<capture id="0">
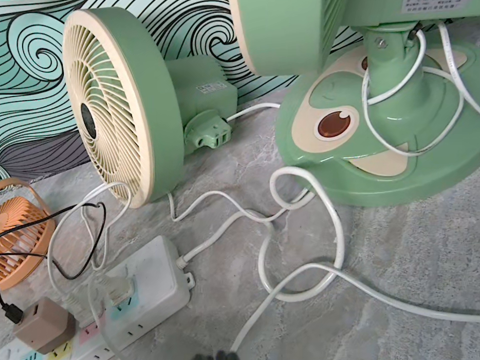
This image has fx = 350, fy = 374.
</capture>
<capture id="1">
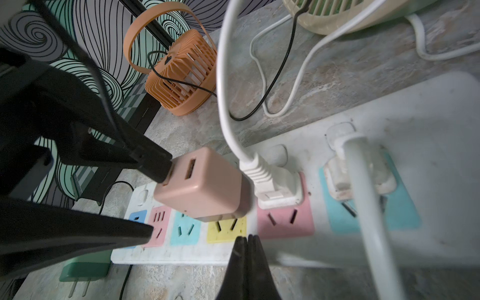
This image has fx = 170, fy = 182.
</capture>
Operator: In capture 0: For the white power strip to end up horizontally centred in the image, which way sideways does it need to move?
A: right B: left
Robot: A
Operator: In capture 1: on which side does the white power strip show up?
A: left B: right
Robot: B
